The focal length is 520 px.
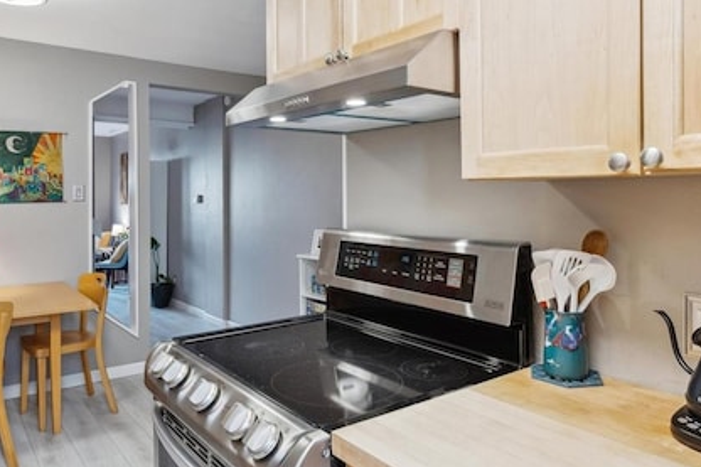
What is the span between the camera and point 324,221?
3977 mm

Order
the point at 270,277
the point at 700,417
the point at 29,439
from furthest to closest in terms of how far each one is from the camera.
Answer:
the point at 270,277, the point at 29,439, the point at 700,417

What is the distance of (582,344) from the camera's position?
3.95 ft

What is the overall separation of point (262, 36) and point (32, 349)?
90.5 inches

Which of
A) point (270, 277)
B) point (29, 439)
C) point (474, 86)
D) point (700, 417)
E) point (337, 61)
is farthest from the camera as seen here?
point (270, 277)

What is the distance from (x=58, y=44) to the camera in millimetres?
3230

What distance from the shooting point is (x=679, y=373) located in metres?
1.12

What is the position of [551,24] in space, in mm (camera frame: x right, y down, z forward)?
(368, -388, 969)

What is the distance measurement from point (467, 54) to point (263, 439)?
874 mm

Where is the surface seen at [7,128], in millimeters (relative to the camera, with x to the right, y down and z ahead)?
(-2203, -670, 3096)

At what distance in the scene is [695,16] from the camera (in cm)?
81

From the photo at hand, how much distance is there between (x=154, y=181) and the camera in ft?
20.8

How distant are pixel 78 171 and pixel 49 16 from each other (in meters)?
1.05

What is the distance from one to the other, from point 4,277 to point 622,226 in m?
3.40

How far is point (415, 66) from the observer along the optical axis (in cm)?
105

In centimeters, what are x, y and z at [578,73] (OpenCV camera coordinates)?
(40, -29, 94)

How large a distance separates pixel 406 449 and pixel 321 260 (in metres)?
0.98

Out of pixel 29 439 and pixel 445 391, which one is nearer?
pixel 445 391

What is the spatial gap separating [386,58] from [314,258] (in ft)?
7.76

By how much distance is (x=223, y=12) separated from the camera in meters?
2.77

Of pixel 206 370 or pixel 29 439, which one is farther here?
pixel 29 439

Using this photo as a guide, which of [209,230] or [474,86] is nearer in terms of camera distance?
[474,86]

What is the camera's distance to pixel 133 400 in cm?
322
